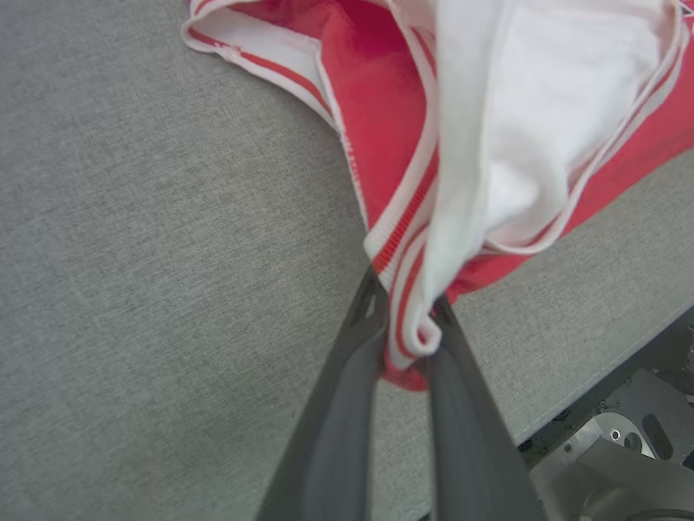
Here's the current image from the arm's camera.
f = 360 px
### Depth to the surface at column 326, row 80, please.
13.8 cm

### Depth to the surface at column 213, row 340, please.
14.6 cm

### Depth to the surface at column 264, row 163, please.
15.1 cm

